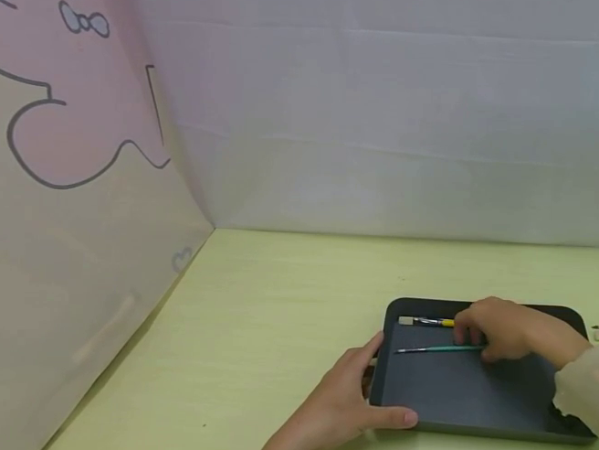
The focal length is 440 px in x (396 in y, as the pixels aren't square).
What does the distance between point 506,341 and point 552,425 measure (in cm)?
12.2

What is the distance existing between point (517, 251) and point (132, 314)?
1.910 ft

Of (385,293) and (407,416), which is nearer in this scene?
(407,416)

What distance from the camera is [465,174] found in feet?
1.967

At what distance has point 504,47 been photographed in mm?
465

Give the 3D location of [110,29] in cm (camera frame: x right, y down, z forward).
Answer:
(-25.4, -30.0, 65.2)

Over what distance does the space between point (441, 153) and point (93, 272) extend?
0.469 m

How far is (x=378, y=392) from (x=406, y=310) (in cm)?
13.2

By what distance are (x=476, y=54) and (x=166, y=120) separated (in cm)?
51.8

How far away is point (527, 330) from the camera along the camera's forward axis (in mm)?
433

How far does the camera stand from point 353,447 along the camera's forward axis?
0.509 m

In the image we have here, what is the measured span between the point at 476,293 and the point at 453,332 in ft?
0.293

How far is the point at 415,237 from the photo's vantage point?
726 mm

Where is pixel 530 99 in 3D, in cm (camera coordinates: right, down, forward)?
(29.2, -17.7, 49.7)

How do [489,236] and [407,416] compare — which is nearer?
[407,416]

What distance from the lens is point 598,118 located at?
1.617 ft

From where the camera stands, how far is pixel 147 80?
0.747 meters

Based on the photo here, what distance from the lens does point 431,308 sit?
0.630 metres

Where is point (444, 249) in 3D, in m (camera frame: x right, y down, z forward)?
(0.242, 0.048, 0.709)

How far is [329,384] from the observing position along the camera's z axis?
0.504m
